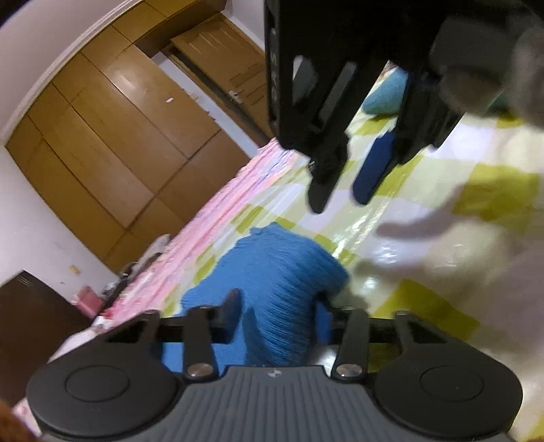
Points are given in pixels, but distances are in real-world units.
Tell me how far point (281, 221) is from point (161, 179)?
6.581 ft

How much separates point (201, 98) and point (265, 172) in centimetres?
222.3

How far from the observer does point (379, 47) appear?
0.211 ft

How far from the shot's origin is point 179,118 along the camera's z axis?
6.412 ft

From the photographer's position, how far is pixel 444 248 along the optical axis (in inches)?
5.12

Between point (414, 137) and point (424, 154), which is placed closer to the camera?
point (414, 137)

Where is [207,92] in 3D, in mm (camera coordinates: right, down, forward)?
(-733, -1565, 2396)

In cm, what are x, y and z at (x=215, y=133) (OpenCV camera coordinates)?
(-52.4, -91.0, 209.4)

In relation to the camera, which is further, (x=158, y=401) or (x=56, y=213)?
(x=56, y=213)

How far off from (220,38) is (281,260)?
314.4 centimetres

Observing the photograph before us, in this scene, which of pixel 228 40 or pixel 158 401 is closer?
pixel 158 401

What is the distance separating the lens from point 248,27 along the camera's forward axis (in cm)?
229.8

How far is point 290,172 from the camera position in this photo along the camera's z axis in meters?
0.49

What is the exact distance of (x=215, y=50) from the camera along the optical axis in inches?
87.60

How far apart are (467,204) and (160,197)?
223.8 centimetres

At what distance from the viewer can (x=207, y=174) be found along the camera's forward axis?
2.14 meters

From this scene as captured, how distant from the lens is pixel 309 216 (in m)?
0.28
